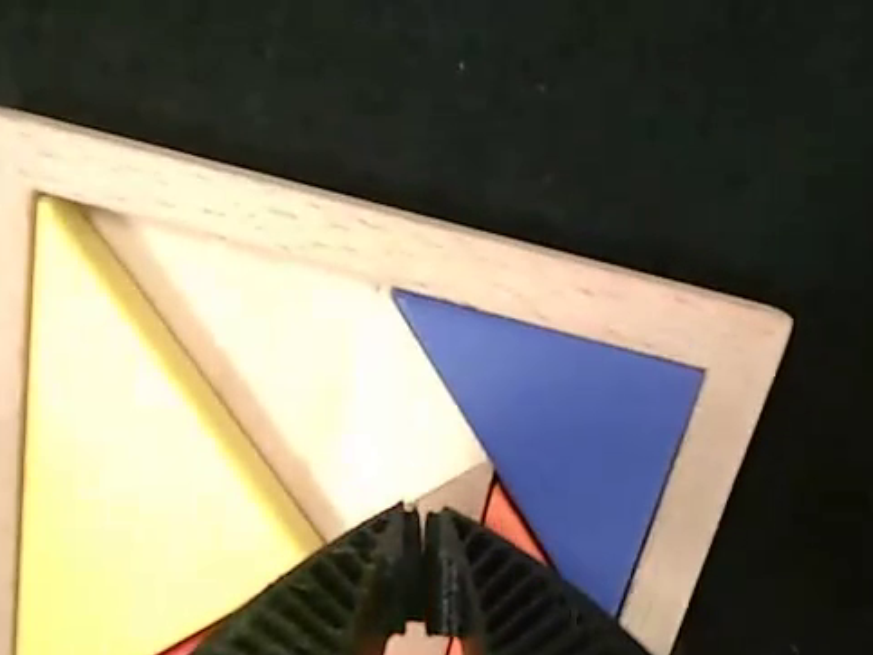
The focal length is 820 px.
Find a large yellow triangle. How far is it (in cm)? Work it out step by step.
Location: (158, 520)
Edge pixels: (23, 463), (269, 475)
Span in pixels = √((269 - 23)² + (475 - 463)²) = 246 px
True span ≈ 3.8 cm
Distance = focal length × true span / span in pixels = 820 × 3.8 / 246 = 12.7 cm
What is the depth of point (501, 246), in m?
0.118
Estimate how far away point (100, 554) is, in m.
0.137
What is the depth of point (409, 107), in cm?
11.9
